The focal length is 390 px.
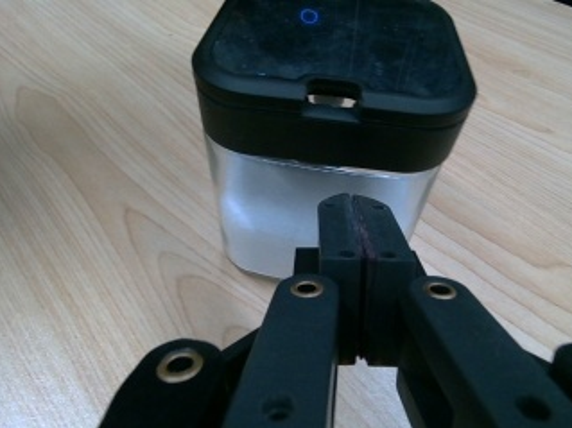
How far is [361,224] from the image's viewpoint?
0.094m

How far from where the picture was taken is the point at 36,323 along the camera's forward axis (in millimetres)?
143

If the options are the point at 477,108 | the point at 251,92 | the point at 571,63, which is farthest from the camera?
the point at 571,63

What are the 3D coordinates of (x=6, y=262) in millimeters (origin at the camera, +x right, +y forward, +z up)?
(-108, 159, -19)

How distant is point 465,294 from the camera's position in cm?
7.0

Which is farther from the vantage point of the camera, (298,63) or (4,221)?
(4,221)

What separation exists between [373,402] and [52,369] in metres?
0.105

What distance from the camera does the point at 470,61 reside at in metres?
0.282

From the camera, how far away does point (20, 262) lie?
0.160m

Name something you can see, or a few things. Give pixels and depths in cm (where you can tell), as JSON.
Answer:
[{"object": "black lid", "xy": [334, 61], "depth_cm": 9.8}, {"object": "pale side wall", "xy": [298, 205]}]

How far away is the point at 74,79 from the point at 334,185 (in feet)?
0.726

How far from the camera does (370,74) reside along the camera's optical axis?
0.095 meters

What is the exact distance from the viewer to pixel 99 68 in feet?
0.842

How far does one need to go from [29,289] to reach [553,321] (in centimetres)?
20.1

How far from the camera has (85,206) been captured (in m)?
0.179

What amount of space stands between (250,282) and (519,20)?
13.95 inches

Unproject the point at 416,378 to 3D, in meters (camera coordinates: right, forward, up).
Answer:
(0.025, 0.071, -0.031)

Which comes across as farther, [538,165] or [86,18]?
[86,18]
